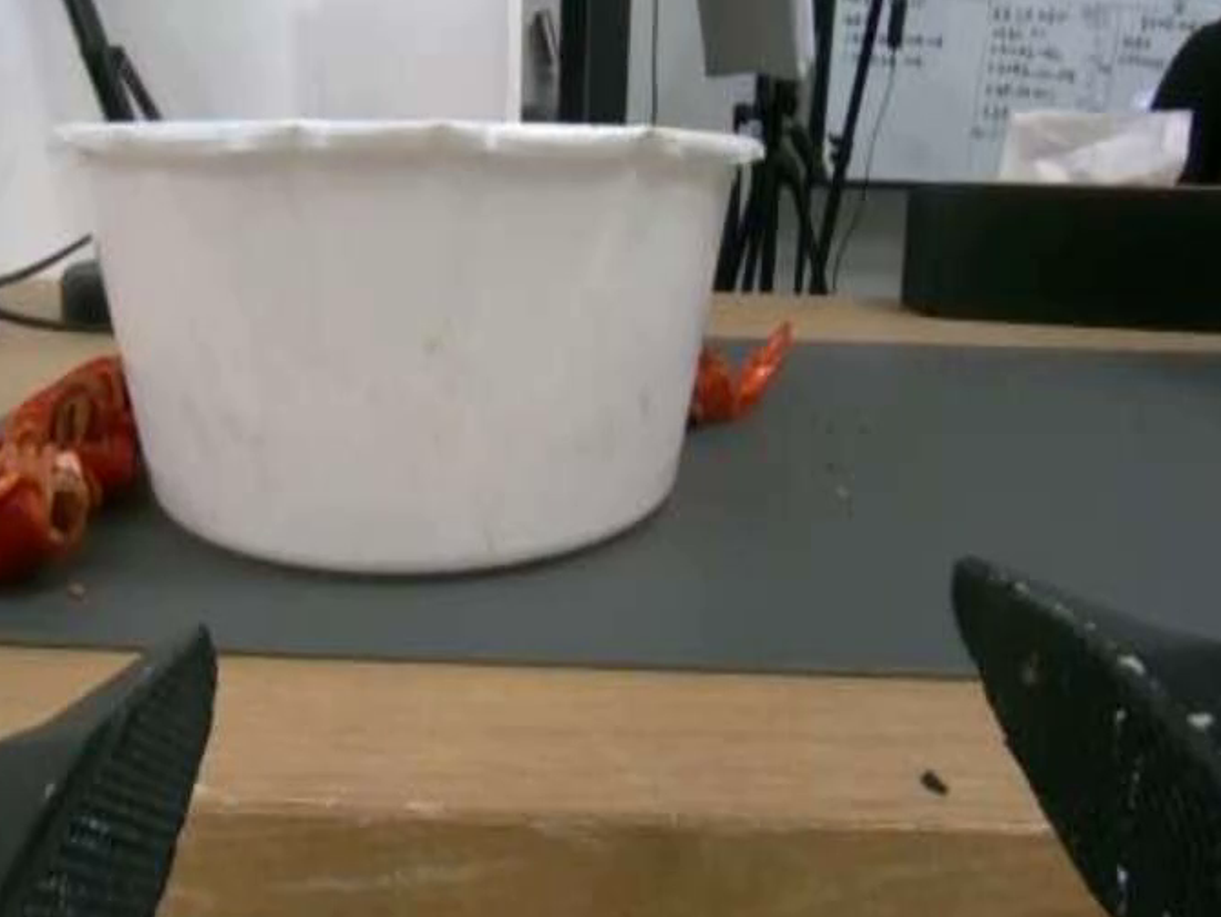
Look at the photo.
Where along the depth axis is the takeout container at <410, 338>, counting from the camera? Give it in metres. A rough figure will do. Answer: 0.22 m
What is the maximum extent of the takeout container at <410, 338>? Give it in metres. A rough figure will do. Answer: 0.17 m
